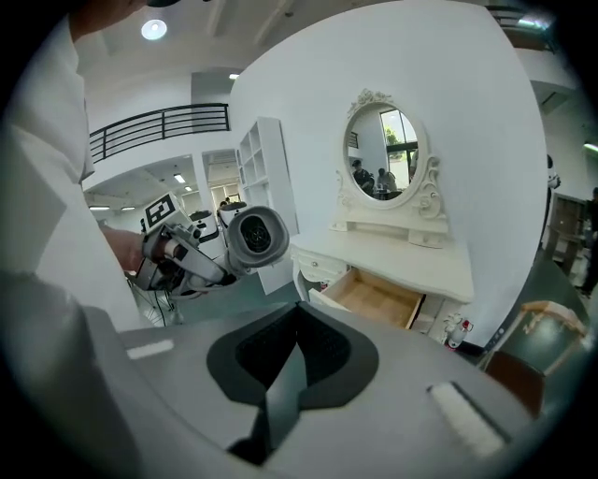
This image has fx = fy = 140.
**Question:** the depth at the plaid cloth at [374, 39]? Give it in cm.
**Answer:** No plaid cloth in view.

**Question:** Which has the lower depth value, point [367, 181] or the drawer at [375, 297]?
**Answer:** The drawer at [375, 297].

